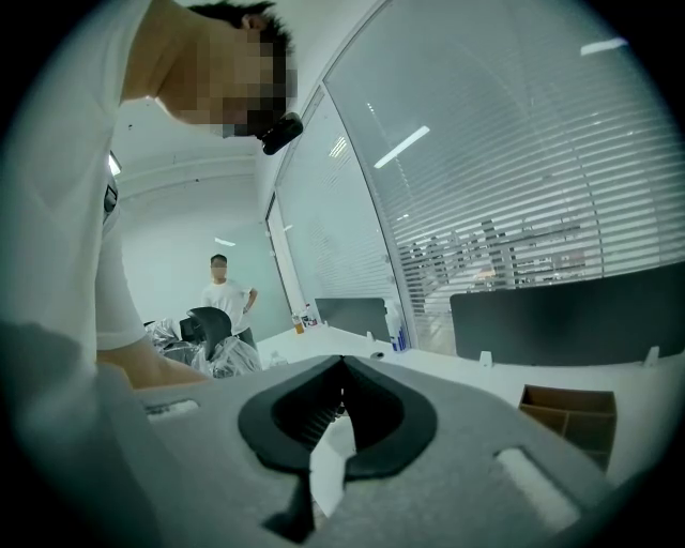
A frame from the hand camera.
How far does point (x=378, y=213) lie from the point of view of this shot, in centimeters? -> Around 64.0 cm
Pick the nearer of point (x=264, y=305) and point (x=447, y=225). -> Point (x=447, y=225)
Which is at a greater distance from the camera, point (x=424, y=249) or point (x=478, y=189)? -> Point (x=424, y=249)
Where along the depth axis is point (x=254, y=318), counting from the camera, in centimeters? -> Around 213.8 cm
How far into the scene is point (x=229, y=181), counting from the camera, in centimeters? -> Around 204.0 cm
Using depth, how far is point (x=378, y=213) from point (x=447, y=225), in centimeters? -> Around 28.6 cm
